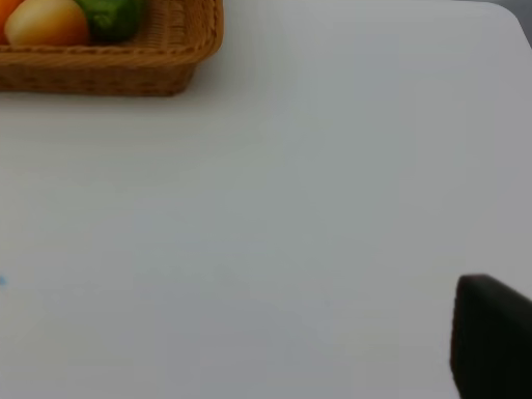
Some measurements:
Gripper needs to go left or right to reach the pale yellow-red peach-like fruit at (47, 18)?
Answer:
left
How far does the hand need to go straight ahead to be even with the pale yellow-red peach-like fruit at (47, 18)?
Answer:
425 millimetres
